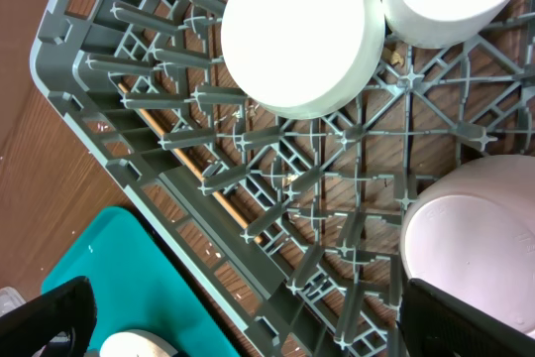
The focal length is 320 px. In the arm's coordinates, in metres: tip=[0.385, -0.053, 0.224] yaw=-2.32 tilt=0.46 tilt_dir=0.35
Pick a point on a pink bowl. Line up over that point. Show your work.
Pink bowl: pixel (483, 244)
Going straight down, the gripper lands at: (347, 166)
Offset right in the image ≈ 0.087 m
Offset up in the image ≈ -0.020 m
Image right, in the arm's axes = (cos(yaw), sin(yaw)) = (cos(-2.32), sin(-2.32)) = (-0.681, -0.732)
Image up, in the arm's axes = (-sin(yaw), cos(yaw)) = (0.732, -0.681)
Move = offset right × image right + offset up × image up = 0.087 × (-0.681, -0.732) + (-0.020) × (0.732, -0.681) = (-0.074, -0.050) m
New position = tip + move = (0.385, -0.053) + (-0.074, -0.050) = (0.311, -0.103) m
Distance to move = √((-0.074)² + (-0.050)²) = 0.089 m
Already lined up (within 0.02 m)? 0.089 ≥ 0.02, so no
